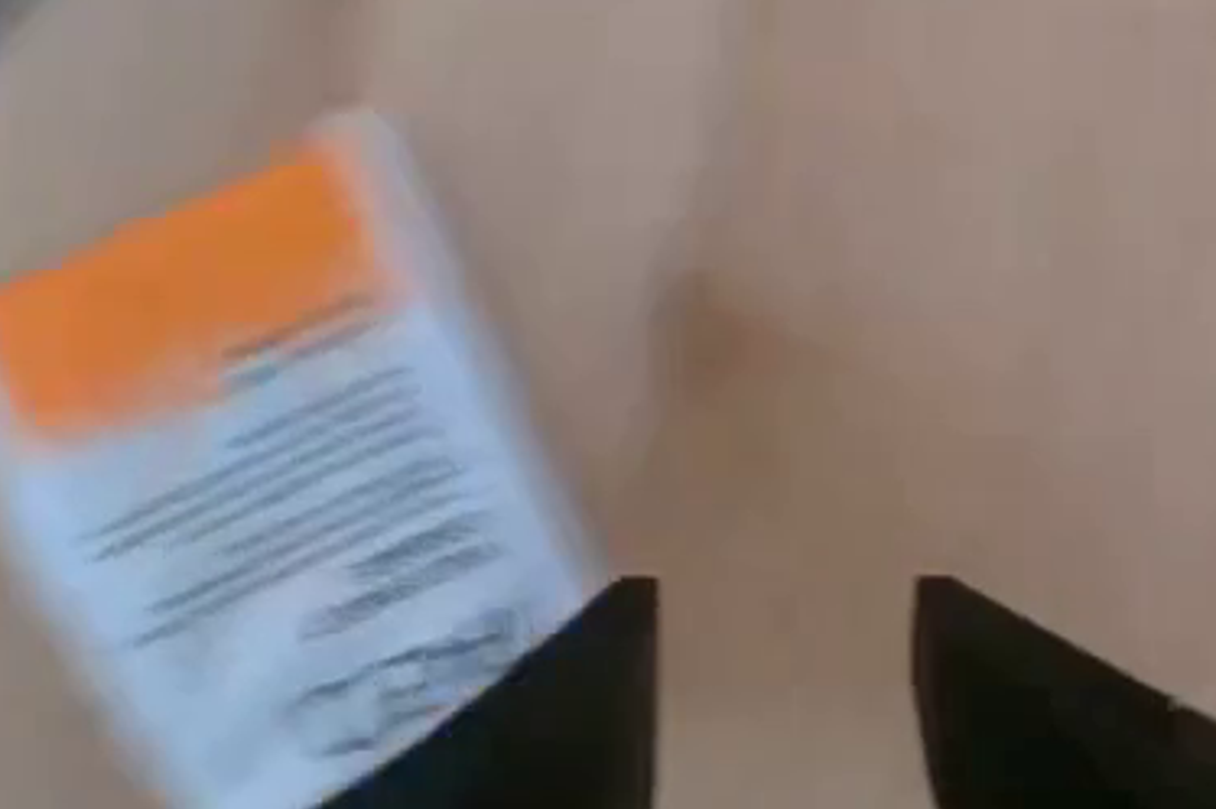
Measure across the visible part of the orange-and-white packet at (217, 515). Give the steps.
True span ≈ 7.0 cm
Opposite edges: (39, 602), (501, 377)
Apparent span = √((501 − 39)² + (602 − 377)²) = 514 px
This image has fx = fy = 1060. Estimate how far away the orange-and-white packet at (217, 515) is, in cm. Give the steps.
Depth = focal length × true span ÷ apparent span = 1060 × 7.0 ÷ 514 = 14.4 cm
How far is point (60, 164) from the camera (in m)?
0.138
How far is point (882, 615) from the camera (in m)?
0.145
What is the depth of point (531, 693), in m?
0.078
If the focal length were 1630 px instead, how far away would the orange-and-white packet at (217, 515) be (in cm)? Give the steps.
Depth = focal length × true span ÷ apparent span = 1630 × 7.0 ÷ 514 = 22.2 cm
